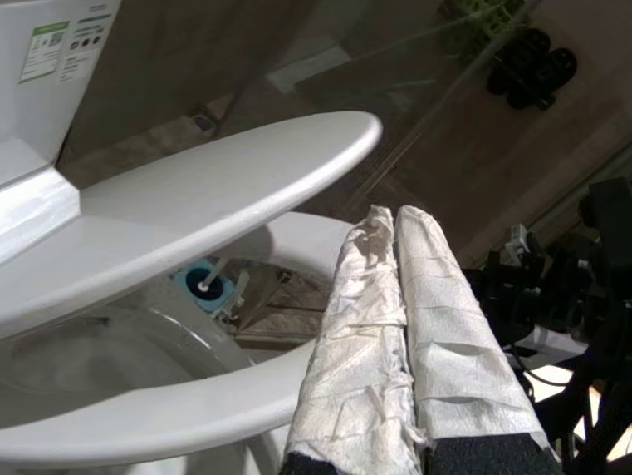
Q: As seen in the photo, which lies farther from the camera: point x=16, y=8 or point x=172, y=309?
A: point x=172, y=309
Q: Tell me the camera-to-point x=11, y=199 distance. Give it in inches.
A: 26.0 inches
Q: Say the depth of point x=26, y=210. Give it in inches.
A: 26.3 inches
